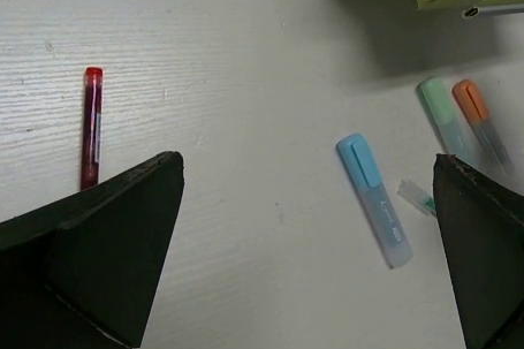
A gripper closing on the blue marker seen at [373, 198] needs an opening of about 2.4 centimeters.
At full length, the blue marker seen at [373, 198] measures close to 12.1 centimeters.
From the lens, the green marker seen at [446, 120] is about 43.7 centimeters away.
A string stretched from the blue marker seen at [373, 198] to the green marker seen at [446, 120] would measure 11.9 centimeters.
